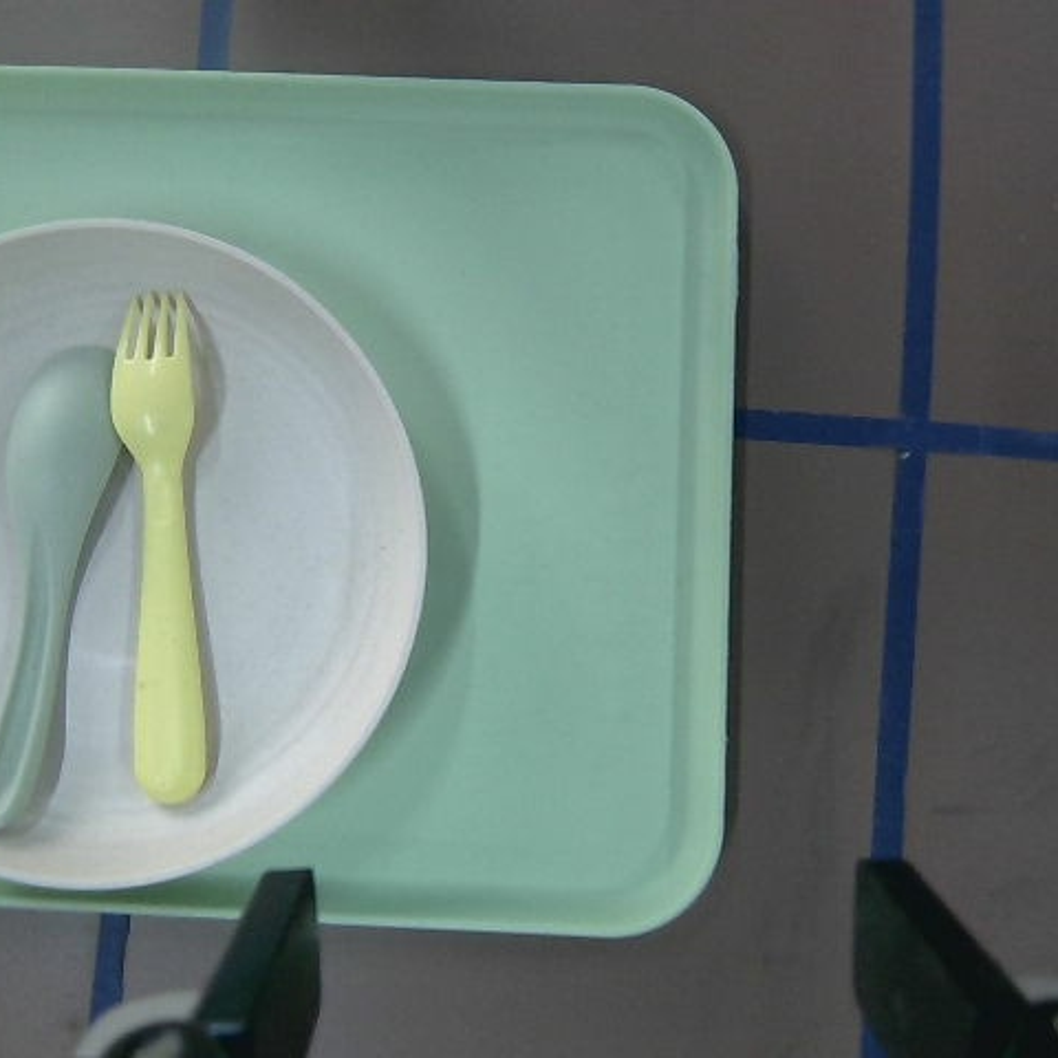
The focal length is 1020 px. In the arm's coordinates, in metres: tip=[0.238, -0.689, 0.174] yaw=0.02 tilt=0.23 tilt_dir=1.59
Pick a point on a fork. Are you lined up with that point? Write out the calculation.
Fork: at (168, 596)
Going straight down, the gripper lands at: (550, 782)
Error right in the image ≈ -0.117 m
Error up in the image ≈ 0.060 m
Image right, in the arm's axes = (cos(yaw), sin(yaw)) = (cos(0.02), sin(0.02)) = (1.000, 0.020)
Image up, in the arm's axes = (-sin(yaw), cos(yaw)) = (-0.020, 1.000)
Move = error right × image right + error up × image up = -0.117 × (1.000, 0.020) + 0.060 × (-0.020, 1.000) = (-0.118, 0.058) m
Target = tip + move = (0.238, -0.689) + (-0.118, 0.058) = (0.120, -0.631) m
Length of the move = √((-0.118)² + 0.058²) = 0.131 m
Lined up (within 0.02 m)? 0.131 ≥ 0.02, so no
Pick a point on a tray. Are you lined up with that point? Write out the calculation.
Tray: at (567, 441)
Going straight down, the gripper lands at: (550, 782)
Error right in the image ≈ 0.008 m
Error up in the image ≈ 0.108 m
Image right, in the arm's axes = (cos(yaw), sin(yaw)) = (cos(0.02), sin(0.02)) = (1.000, 0.020)
Image up, in the arm's axes = (-sin(yaw), cos(yaw)) = (-0.020, 1.000)
Move = error right × image right + error up × image up = 0.008 × (1.000, 0.020) + 0.108 × (-0.020, 1.000) = (0.006, 0.108) m
Target = tip + move = (0.238, -0.689) + (0.006, 0.108) = (0.244, -0.581) m
Length of the move = √(0.006² + 0.108²) = 0.108 m
Lined up (within 0.02 m)? 0.108 ≥ 0.02, so no
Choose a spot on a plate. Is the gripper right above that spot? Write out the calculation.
Plate: at (314, 508)
Going straight down, the gripper lands at: (550, 782)
Error right in the image ≈ -0.073 m
Error up in the image ≈ 0.087 m
Image right, in the arm's axes = (cos(yaw), sin(yaw)) = (cos(0.02), sin(0.02)) = (1.000, 0.020)
Image up, in the arm's axes = (-sin(yaw), cos(yaw)) = (-0.020, 1.000)
Move = error right × image right + error up × image up = -0.073 × (1.000, 0.020) + 0.087 × (-0.020, 1.000) = (-0.075, 0.086) m
Target = tip + move = (0.238, -0.689) + (-0.075, 0.086) = (0.163, -0.603) m
Length of the move = √((-0.075)² + 0.086²) = 0.114 m
Lined up (within 0.02 m)? 0.114 ≥ 0.02, so no
